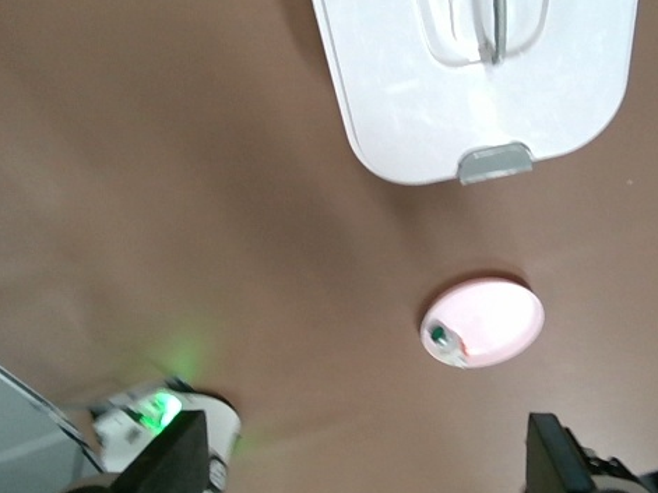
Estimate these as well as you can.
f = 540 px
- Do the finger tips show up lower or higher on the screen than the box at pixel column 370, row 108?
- Lower
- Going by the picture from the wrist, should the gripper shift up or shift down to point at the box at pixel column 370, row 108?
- Up
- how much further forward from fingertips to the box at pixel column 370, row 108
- Approximately 10.9 inches
